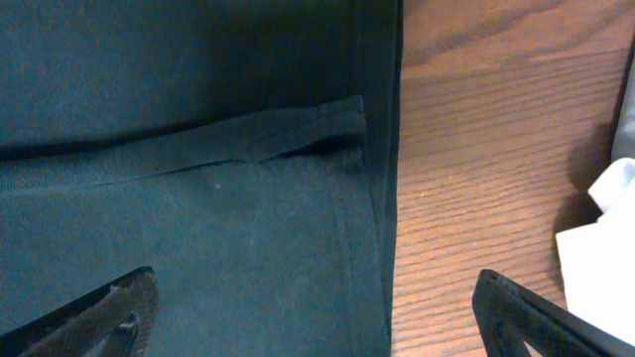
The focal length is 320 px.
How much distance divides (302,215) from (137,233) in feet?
0.253

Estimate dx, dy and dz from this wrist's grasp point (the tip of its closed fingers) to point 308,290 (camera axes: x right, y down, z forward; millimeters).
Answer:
(-3, 21, 66)

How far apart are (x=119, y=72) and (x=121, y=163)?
0.039m

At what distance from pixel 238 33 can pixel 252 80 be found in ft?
0.068

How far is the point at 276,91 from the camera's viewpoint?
0.145 metres

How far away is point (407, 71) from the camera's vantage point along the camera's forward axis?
0.488 feet

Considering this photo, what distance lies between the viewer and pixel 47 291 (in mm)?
150

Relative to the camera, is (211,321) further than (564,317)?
Yes

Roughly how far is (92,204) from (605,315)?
24.6 cm

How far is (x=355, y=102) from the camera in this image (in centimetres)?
14.6

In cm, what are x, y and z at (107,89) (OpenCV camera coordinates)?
(-8.9, -3.8, 13.8)

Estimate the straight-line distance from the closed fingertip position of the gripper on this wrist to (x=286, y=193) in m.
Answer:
0.064

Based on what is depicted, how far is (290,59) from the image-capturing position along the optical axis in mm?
143

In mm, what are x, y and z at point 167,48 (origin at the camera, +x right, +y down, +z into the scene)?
(-63, -55, 138)

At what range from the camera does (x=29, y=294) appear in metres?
0.149

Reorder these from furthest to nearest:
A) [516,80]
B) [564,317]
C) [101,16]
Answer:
1. [516,80]
2. [101,16]
3. [564,317]

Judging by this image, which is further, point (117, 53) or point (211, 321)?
point (211, 321)

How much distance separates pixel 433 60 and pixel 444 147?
0.134 feet

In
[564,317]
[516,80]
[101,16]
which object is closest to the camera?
[564,317]

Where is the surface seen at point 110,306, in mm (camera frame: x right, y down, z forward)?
(-48, 30, 74)

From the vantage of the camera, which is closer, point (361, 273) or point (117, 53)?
point (117, 53)

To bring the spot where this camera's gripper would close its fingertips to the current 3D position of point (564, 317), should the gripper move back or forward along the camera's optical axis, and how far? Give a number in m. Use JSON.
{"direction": "back", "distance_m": 0.029}

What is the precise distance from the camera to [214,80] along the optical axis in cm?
14.2

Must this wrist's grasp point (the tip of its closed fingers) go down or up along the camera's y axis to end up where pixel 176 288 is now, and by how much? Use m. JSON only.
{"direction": "down", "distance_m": 0.019}

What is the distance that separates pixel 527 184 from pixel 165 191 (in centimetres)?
17.8

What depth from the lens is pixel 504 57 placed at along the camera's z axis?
151 mm

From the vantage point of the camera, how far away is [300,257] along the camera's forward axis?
157 mm
